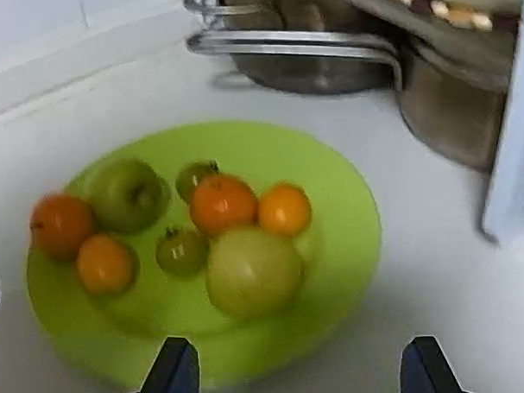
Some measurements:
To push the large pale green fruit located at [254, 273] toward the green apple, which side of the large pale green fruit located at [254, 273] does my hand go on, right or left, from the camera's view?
Right.

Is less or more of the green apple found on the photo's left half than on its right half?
More.

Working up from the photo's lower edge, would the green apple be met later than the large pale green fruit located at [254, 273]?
Yes.

